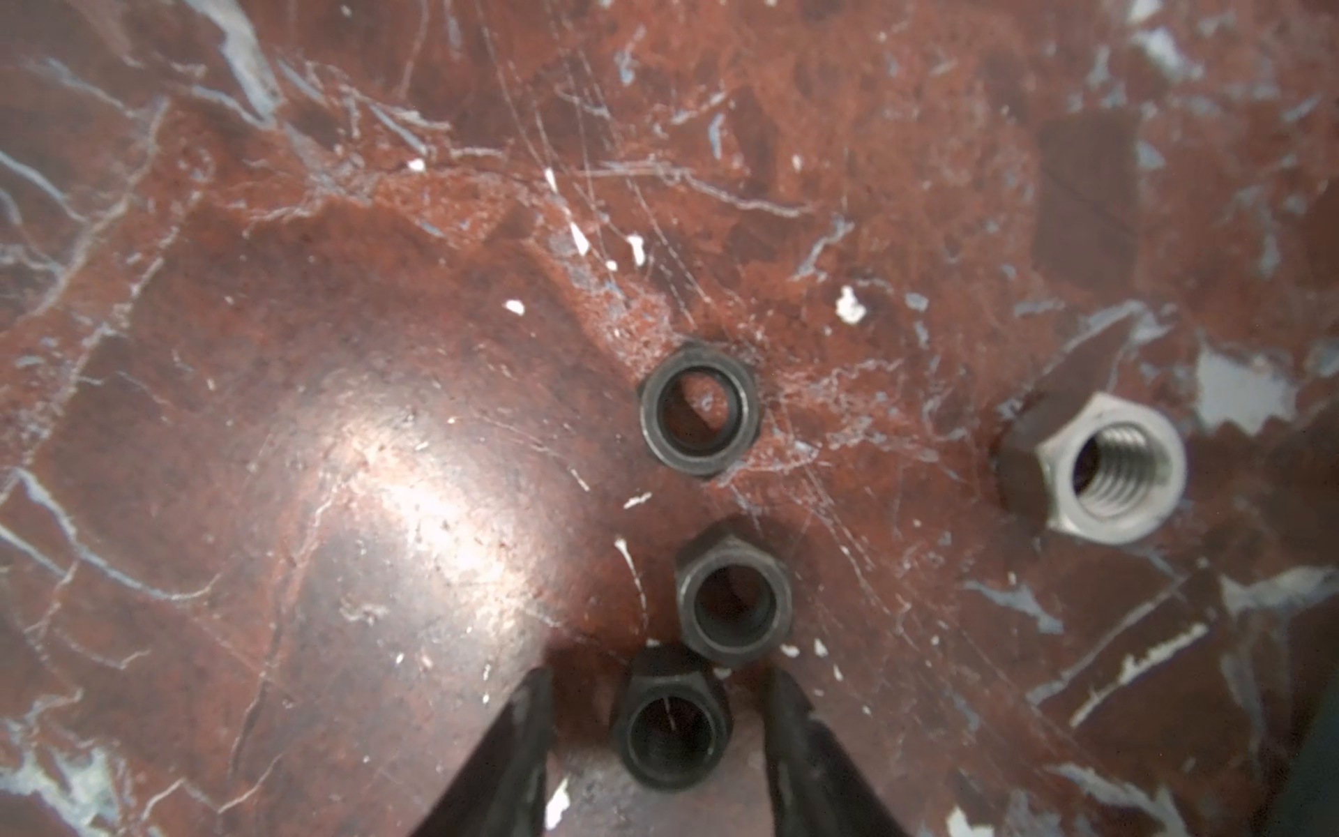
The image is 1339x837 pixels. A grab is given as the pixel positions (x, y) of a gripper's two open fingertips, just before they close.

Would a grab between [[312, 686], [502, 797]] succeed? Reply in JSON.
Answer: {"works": false, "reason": "misses"}

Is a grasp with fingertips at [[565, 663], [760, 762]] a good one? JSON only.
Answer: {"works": true}

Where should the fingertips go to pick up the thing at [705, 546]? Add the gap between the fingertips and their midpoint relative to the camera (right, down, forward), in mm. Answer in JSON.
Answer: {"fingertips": [[598, 594], [796, 688]], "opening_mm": 43, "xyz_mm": [9, 41, 94]}

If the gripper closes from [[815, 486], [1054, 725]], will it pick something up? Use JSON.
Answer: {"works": false, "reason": "misses"}

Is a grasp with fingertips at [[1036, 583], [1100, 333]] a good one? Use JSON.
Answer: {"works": true}

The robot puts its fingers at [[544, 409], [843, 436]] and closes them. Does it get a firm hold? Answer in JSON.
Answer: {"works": true}

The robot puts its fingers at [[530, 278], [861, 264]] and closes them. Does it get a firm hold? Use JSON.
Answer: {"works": false, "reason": "misses"}

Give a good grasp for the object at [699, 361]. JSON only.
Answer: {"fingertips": [[521, 409], [871, 402]]}

